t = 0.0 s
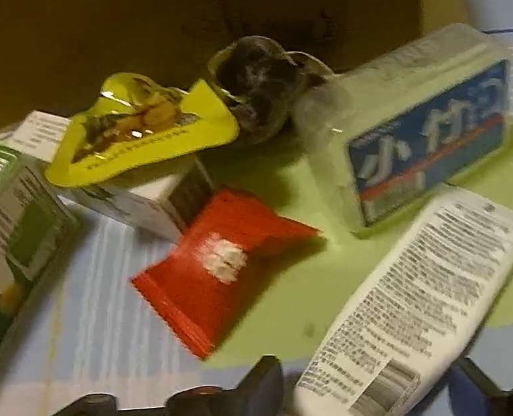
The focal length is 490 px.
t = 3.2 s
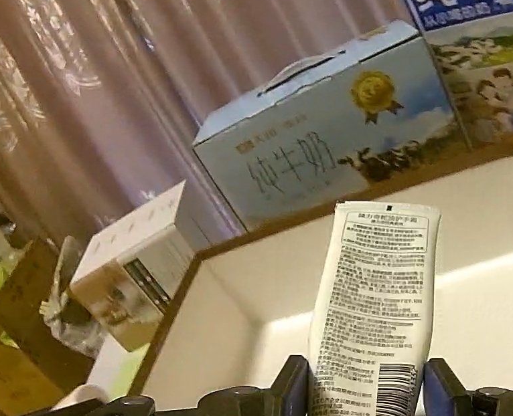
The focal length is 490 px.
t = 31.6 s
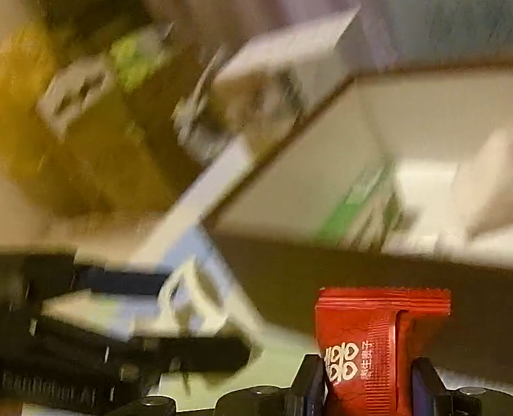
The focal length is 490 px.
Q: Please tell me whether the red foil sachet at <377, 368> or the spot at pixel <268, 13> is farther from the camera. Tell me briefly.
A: The spot at pixel <268, 13>, by depth.
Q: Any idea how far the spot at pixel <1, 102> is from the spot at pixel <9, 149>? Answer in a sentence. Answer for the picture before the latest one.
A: My estimate is 178 millimetres.
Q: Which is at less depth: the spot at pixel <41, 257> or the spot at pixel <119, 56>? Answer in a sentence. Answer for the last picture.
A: Pretty sure it's the spot at pixel <41, 257>.
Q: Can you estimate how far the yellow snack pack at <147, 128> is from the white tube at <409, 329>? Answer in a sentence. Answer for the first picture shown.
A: They're about 129 millimetres apart.
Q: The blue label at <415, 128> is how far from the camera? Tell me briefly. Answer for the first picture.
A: 174 millimetres or so.
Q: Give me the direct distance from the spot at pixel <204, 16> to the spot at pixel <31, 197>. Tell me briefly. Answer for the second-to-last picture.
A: About 920 millimetres, straight-line.
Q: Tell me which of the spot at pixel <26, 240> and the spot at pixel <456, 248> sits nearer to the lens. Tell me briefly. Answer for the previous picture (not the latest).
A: The spot at pixel <456, 248>.
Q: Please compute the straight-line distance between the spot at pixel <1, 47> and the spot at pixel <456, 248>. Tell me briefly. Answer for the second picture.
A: ~1619 millimetres
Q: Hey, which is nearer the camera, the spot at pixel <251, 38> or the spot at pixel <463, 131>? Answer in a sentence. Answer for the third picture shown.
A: The spot at pixel <463, 131> is closest.
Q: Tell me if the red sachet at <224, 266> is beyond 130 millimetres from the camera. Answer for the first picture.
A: yes
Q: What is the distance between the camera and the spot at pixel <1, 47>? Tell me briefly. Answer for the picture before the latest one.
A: Depth: 1496 millimetres.
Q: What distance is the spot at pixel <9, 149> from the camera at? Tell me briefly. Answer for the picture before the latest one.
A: Approximately 1676 millimetres.
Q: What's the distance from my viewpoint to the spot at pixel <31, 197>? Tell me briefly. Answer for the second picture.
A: Roughly 1745 millimetres from the viewpoint.
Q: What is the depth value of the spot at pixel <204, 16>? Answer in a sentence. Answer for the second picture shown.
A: The camera is 1389 millimetres from the spot at pixel <204, 16>.
